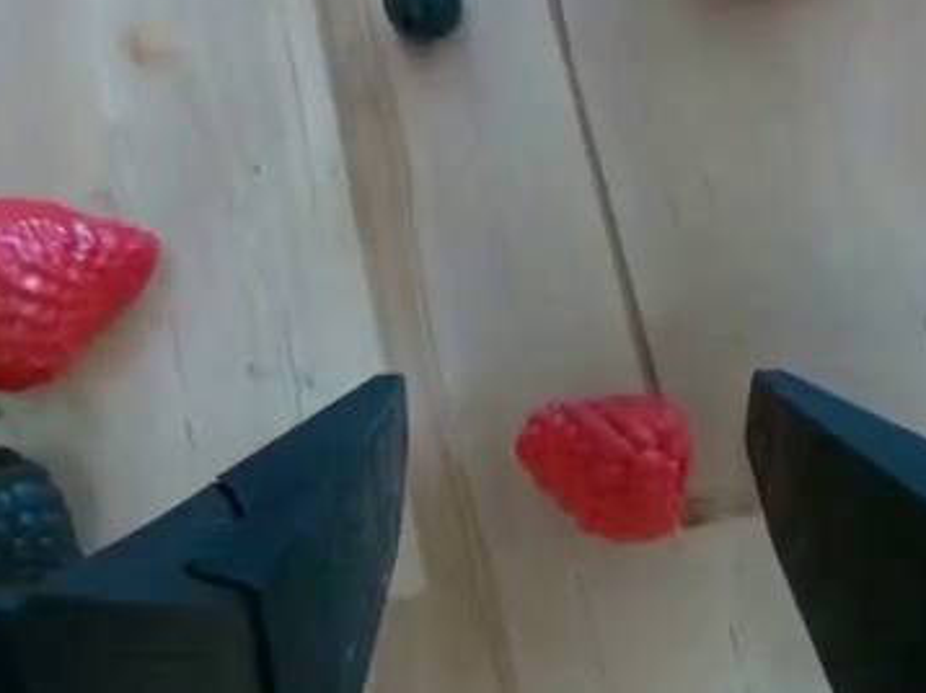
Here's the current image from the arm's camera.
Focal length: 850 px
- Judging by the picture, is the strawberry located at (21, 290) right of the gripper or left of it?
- Left
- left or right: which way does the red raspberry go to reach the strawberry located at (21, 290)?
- Left
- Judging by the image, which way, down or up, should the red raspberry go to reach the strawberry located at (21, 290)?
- Up
